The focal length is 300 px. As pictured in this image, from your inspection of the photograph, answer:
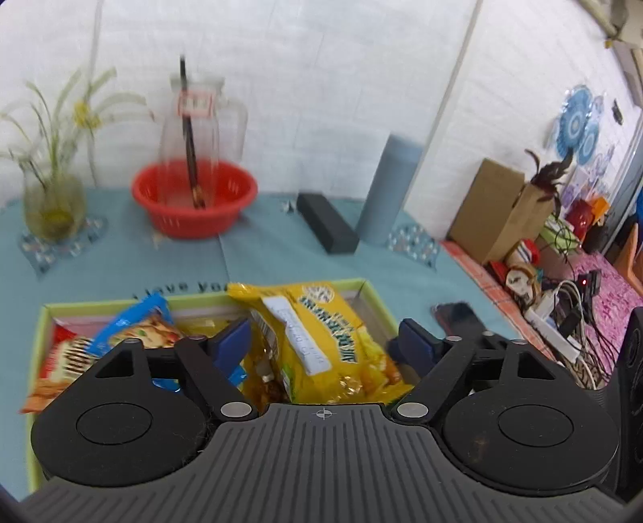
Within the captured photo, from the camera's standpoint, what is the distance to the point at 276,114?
0.479m

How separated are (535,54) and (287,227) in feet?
2.666

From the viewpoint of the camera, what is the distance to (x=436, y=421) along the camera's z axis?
60 mm

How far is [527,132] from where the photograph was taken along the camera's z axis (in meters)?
0.712

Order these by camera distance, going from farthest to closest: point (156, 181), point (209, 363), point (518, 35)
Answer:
point (518, 35), point (156, 181), point (209, 363)

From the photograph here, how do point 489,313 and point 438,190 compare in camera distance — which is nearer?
point 489,313

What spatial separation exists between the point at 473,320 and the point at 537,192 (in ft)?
1.512

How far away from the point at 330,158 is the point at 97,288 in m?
0.466

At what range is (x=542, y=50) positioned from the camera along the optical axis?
1.741ft

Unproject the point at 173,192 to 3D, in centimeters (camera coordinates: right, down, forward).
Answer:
(-23.3, -9.0, 40.4)

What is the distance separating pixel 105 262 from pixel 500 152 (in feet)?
3.078

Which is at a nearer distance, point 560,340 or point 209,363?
point 209,363

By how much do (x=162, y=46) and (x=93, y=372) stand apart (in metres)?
0.478

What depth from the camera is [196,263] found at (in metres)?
0.362

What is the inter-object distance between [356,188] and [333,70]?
26.4 cm

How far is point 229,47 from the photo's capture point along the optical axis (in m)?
0.374

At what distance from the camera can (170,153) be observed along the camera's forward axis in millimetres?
381

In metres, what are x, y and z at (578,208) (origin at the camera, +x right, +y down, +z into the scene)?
(1.259, -0.216, 1.105)

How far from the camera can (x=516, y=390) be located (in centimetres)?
6.0

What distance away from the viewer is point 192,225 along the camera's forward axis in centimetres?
36.9

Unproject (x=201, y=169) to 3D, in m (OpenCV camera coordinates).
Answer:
(-0.190, -0.122, 0.409)

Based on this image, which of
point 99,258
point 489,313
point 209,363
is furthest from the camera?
point 489,313

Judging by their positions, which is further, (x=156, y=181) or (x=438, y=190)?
(x=438, y=190)
